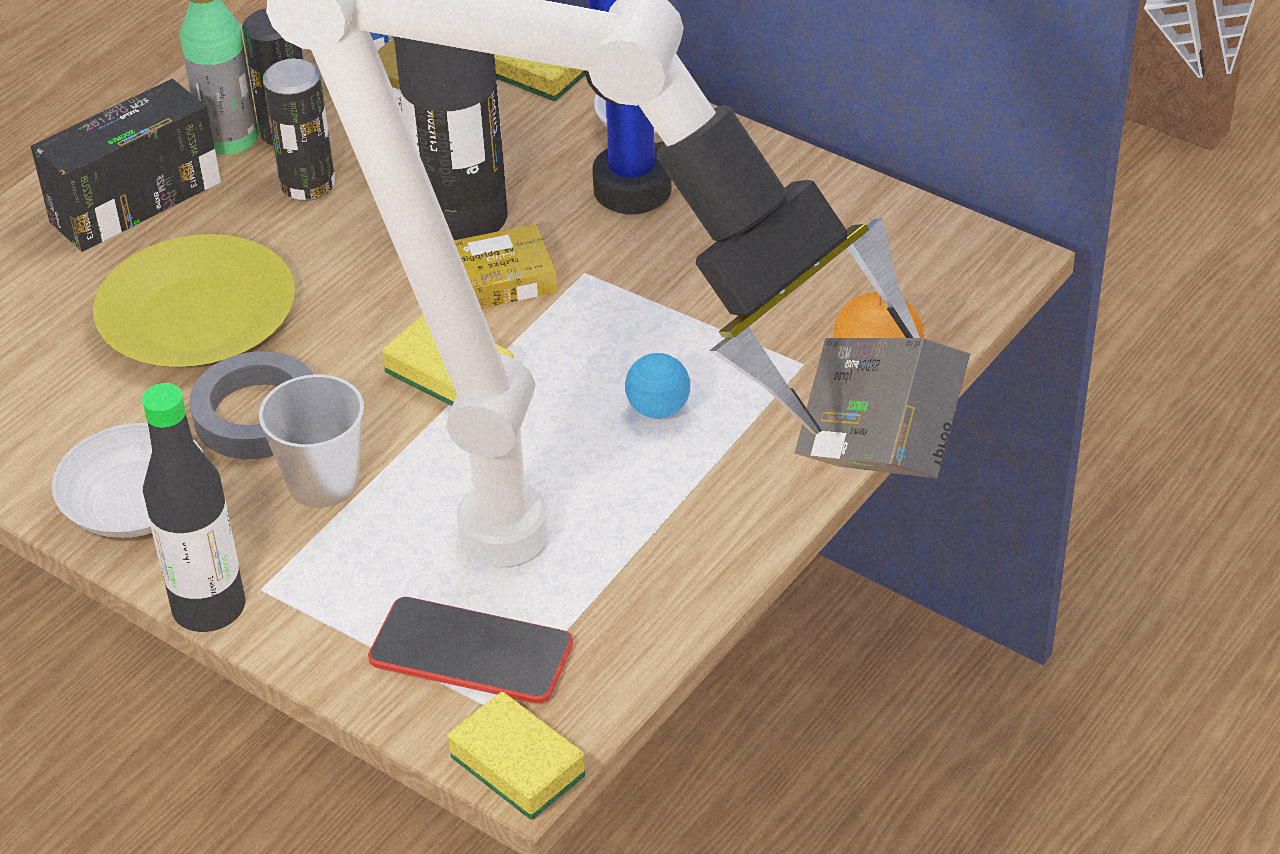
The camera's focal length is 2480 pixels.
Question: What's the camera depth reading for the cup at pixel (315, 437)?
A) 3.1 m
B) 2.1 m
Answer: B) 2.1 m

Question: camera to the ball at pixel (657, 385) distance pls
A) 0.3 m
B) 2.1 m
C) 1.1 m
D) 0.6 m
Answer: B) 2.1 m

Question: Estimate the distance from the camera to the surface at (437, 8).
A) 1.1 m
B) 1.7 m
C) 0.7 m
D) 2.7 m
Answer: B) 1.7 m

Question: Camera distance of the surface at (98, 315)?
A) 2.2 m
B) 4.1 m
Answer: A) 2.2 m

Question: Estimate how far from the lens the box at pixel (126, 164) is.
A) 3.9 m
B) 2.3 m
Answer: B) 2.3 m

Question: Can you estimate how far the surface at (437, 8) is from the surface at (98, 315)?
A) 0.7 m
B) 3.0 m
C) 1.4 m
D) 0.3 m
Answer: A) 0.7 m

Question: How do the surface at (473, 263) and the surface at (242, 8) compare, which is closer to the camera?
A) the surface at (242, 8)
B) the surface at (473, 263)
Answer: B) the surface at (473, 263)

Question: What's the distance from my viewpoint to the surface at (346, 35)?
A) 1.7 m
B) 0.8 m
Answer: A) 1.7 m

